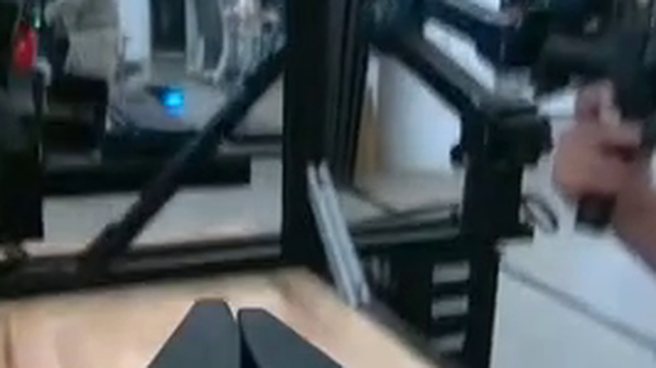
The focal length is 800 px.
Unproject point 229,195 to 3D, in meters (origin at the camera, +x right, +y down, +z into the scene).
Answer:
(-0.097, 0.011, 0.769)

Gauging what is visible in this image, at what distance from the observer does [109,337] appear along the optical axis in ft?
1.678

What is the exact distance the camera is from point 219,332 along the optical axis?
94mm

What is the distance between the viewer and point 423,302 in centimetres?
73.5

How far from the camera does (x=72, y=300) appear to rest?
557 mm

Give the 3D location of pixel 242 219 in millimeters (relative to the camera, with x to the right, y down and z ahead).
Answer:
(-79, 32, 718)

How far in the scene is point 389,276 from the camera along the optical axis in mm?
714

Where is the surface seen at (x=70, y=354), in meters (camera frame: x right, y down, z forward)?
(-0.165, 0.110, 0.488)

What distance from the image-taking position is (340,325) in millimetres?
546

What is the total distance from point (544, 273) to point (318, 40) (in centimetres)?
191.0

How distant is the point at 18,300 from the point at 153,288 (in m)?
0.101

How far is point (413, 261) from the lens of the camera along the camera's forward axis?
2.352ft

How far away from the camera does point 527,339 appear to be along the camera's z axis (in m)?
2.143

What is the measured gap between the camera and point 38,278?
579 mm

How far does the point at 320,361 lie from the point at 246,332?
0.012 m
